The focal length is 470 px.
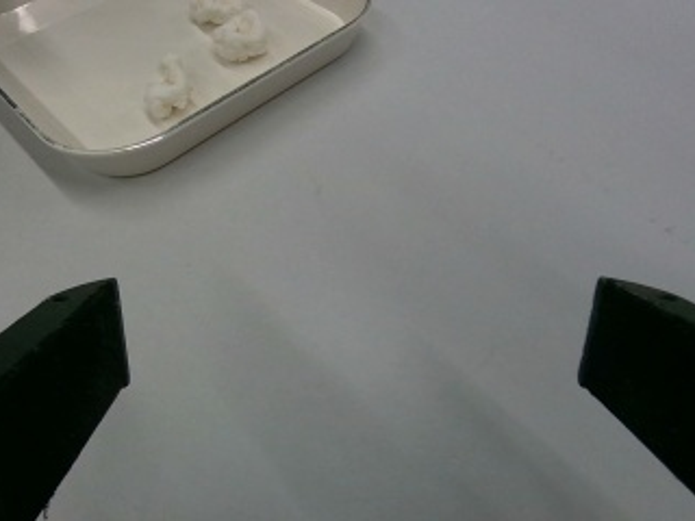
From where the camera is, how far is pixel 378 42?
216 mm

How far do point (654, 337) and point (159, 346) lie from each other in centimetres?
11.4

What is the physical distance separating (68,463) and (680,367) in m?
0.091

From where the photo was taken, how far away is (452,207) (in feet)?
0.541

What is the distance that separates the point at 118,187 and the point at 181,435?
91 mm

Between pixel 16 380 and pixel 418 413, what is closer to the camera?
pixel 16 380

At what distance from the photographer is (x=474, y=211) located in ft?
0.540

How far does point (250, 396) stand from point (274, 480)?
0.022m

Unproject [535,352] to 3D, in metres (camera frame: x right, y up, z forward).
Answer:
(0.052, -0.026, 0.137)

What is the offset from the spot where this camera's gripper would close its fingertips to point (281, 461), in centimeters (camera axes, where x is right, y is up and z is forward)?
(-1.6, -4.3, 0.3)

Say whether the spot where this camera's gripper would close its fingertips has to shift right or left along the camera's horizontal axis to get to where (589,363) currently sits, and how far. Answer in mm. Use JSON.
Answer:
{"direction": "right", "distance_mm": 45}

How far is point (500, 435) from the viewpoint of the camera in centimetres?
12.4

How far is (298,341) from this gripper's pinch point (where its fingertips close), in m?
0.030

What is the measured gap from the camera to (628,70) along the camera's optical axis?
213mm

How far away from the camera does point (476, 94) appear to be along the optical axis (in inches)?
7.83

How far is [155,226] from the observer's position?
0.500 ft

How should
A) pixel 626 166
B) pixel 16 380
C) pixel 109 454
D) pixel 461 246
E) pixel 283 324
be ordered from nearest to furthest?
pixel 16 380
pixel 109 454
pixel 283 324
pixel 461 246
pixel 626 166

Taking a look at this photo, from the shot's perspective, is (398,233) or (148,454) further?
(398,233)

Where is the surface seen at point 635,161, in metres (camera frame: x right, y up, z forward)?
(0.105, 0.037, 0.183)

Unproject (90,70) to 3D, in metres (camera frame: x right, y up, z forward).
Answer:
(-0.110, 0.081, 0.191)

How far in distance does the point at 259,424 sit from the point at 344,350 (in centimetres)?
3.0

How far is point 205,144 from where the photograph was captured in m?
0.175

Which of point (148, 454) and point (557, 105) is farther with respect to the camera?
point (557, 105)

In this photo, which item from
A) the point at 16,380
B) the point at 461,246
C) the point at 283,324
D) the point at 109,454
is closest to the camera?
the point at 16,380

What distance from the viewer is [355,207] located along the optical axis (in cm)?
16.2

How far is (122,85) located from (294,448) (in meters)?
0.158

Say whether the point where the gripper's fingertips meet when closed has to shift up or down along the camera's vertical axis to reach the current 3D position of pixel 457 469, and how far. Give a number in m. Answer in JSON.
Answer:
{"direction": "down", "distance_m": 0.045}
